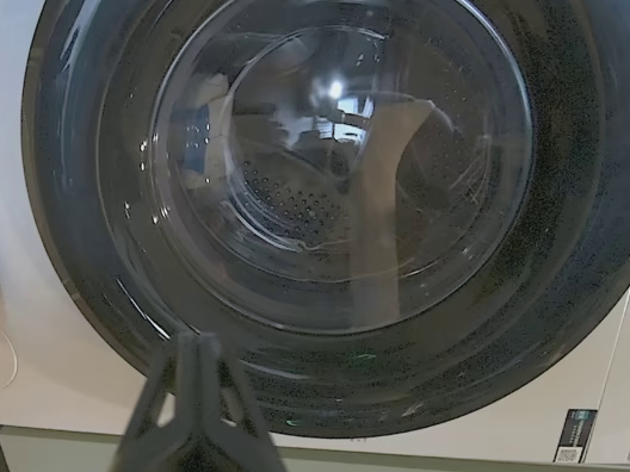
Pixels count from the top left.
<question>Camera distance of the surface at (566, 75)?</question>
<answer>roughly 42.4 centimetres</answer>
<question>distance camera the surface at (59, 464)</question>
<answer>roughly 62.0 centimetres</answer>
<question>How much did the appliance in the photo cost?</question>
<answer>The photo cannot show that.</answer>
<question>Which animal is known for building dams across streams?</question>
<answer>The beaver is known for building dams across streams.</answer>
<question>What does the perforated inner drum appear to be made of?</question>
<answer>The perforated inner drum appears to be made of metal.</answer>
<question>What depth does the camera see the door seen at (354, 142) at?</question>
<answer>roughly 48.1 centimetres</answer>
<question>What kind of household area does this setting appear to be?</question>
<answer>A laundry area.</answer>
